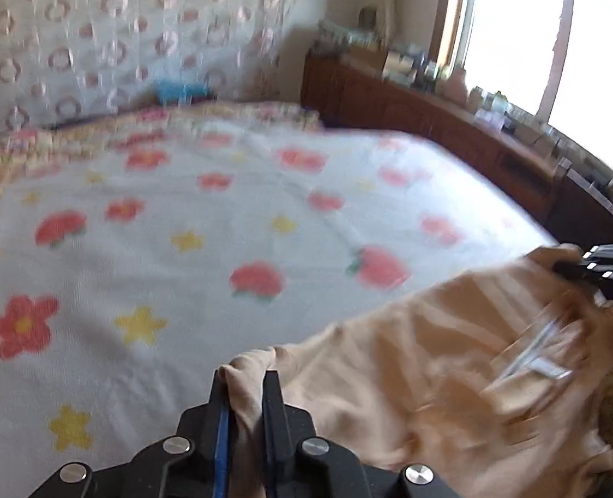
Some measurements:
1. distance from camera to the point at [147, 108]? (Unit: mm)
Approximately 1727 mm.
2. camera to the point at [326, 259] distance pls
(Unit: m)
Close to 0.251 m.
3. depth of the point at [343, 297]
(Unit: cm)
22.3 cm from the camera.
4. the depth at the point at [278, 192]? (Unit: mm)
It's roughly 313 mm from the lens.
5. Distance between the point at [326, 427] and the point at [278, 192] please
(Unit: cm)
Roughly 22.1 cm in a straight line.
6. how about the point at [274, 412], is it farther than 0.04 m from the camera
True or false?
True.
